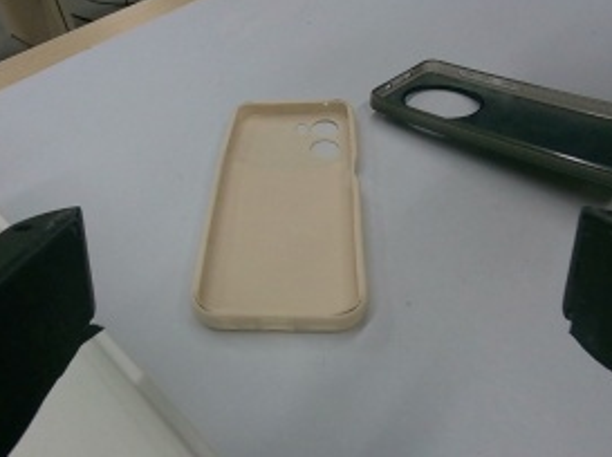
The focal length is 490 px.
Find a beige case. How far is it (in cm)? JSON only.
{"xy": [281, 274], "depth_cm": 24.2}
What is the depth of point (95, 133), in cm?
33.9
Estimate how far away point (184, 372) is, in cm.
20.7
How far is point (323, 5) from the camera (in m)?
0.468
